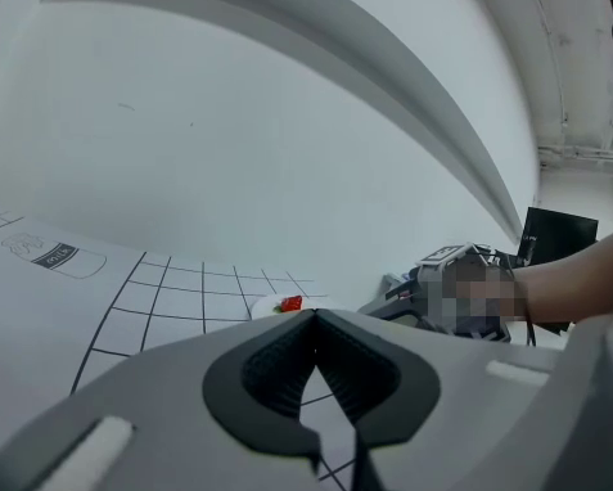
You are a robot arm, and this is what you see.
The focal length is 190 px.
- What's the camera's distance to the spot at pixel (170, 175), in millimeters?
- 382 mm
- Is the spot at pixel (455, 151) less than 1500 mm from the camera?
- yes
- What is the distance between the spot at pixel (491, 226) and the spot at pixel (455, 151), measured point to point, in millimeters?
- 1047 mm
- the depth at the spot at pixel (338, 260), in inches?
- 25.7 in
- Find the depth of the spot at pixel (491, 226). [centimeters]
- 128.2 cm
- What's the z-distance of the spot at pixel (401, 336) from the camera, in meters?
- 0.079 m
